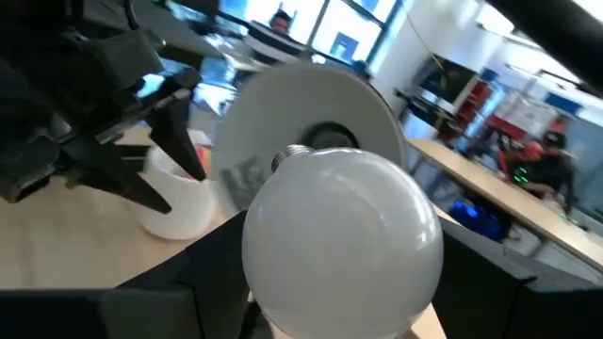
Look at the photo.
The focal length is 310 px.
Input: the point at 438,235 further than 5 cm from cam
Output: yes
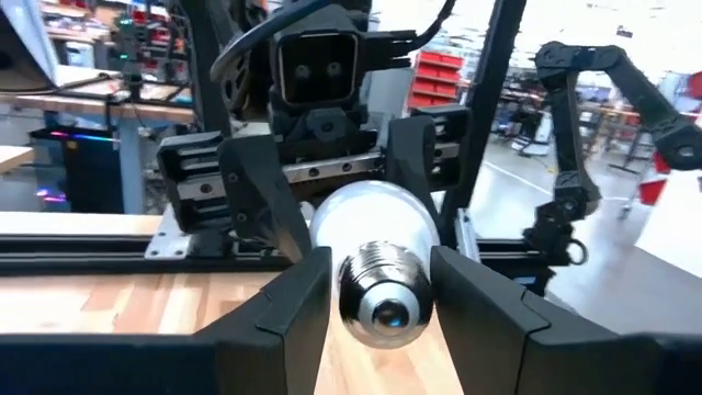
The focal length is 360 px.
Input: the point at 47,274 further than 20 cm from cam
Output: yes
